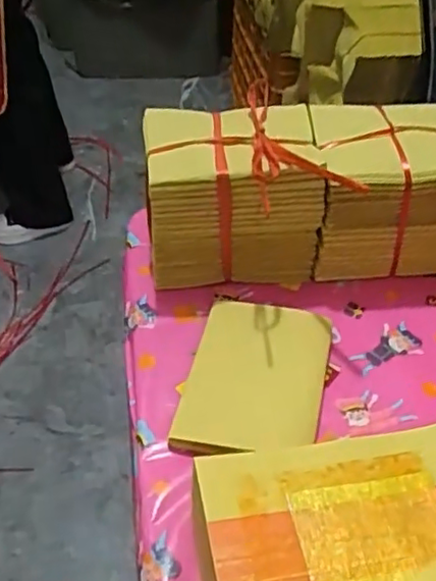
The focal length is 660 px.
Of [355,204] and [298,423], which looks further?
[355,204]

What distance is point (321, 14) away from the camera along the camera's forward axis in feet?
4.937

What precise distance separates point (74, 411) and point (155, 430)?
953mm

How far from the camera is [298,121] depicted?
2.097 feet

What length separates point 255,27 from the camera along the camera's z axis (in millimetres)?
1859

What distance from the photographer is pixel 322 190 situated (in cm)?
60.0

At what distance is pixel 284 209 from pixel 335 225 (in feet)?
0.188

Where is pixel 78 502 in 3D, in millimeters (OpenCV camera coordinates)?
(-275, 419, 1330)

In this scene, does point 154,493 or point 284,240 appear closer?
point 154,493

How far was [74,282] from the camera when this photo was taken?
5.605ft

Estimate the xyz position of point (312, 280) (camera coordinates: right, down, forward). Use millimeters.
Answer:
(98, -10, 682)

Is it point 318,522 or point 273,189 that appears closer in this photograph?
point 318,522

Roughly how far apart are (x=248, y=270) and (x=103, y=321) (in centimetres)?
104.2

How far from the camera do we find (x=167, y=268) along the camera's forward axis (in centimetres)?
65.2

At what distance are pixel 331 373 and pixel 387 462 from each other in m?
0.147

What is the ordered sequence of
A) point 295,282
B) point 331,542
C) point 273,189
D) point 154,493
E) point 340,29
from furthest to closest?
point 340,29 → point 295,282 → point 273,189 → point 154,493 → point 331,542

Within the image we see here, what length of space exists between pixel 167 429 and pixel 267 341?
0.119 metres

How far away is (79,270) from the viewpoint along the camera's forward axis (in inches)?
68.26

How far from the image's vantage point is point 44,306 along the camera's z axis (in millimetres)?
1655

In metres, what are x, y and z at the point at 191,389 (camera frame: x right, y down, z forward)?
(-0.023, 0.086, 0.576)

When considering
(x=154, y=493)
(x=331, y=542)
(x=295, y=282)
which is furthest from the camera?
(x=295, y=282)

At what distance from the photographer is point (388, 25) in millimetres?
1391

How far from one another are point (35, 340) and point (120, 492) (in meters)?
0.457
